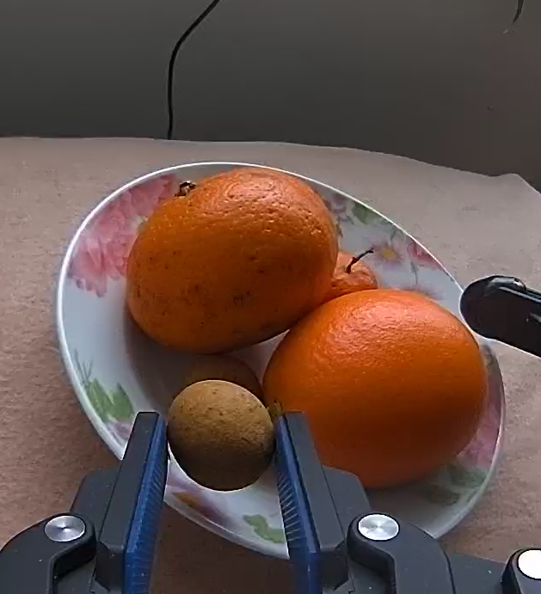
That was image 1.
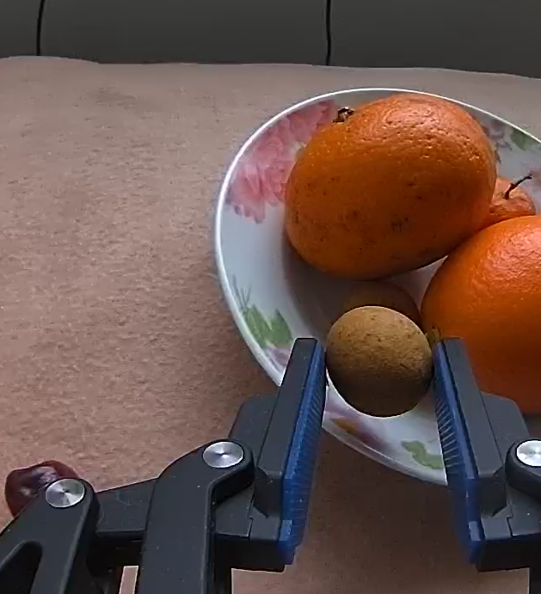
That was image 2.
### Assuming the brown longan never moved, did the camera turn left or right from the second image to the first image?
right

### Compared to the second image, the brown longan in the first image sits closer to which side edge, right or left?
left

